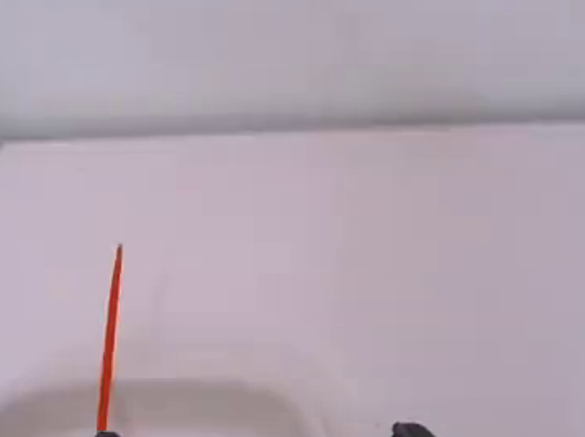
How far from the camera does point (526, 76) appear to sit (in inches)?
21.71

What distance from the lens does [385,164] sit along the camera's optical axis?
529 millimetres

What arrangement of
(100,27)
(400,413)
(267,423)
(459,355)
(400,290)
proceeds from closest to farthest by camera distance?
(267,423), (400,413), (459,355), (400,290), (100,27)

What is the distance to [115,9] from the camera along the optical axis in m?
0.480

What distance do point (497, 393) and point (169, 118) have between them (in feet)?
1.123

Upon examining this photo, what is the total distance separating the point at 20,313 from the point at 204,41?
0.812ft

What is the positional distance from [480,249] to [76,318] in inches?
11.27

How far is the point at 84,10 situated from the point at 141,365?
27.0cm

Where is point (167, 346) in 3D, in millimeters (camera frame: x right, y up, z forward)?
(-80, -82, 408)

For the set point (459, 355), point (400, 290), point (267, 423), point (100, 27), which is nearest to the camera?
point (267, 423)

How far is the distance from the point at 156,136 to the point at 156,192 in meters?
0.082

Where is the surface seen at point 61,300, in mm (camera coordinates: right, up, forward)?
(-158, -56, 430)

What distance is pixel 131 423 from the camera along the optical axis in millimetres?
366

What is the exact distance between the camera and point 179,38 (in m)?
0.502

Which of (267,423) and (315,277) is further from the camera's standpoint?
(315,277)

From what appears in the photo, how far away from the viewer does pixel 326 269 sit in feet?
1.487

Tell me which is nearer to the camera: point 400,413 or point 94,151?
point 400,413

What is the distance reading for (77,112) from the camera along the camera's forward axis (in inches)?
21.40

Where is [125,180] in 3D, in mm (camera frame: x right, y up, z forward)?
(-135, 30, 512)

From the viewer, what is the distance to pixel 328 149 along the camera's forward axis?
0.541 m

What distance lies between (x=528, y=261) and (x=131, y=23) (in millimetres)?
342

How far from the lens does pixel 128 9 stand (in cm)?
48.1

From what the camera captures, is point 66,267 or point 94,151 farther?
point 94,151
